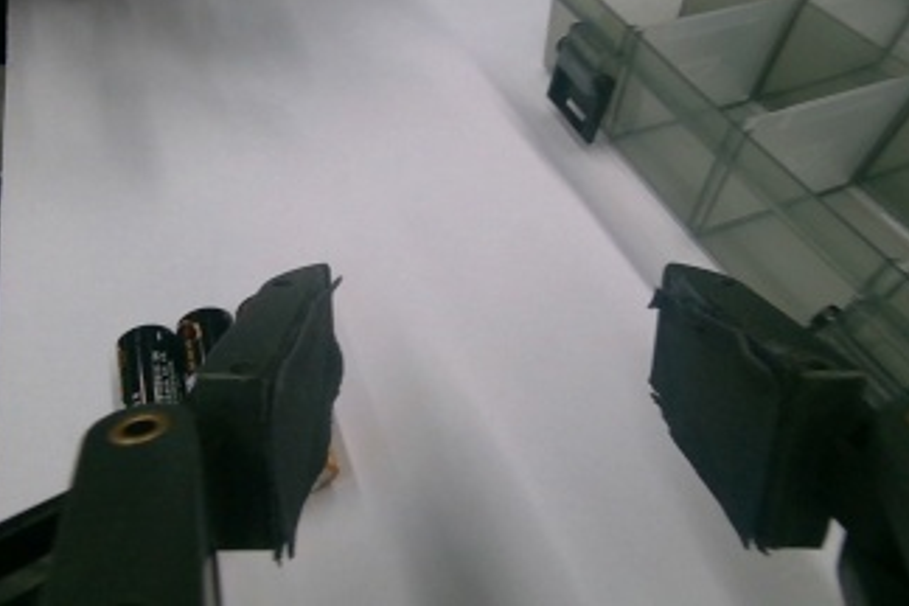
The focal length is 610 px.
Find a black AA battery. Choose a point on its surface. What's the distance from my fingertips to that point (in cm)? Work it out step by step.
Where the fingertips would meet: at (490, 316), depth ≈ 11.2 cm
Black AA battery: at (147, 346), depth ≈ 14.5 cm
Forward = object depth - fingertip depth = 14.5 - 11.2 = 3.3 cm
Right of the fingertips ≈ -7.9 cm
Down from the fingertips ≈ 1.0 cm
Straight-line distance = √(forward² + right² + down²) = √(3.3² + (-7.9)² + 1.0²) = 8.6 cm
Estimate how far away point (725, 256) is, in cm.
17.1
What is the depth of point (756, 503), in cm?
7.4
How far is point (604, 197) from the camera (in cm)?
19.5
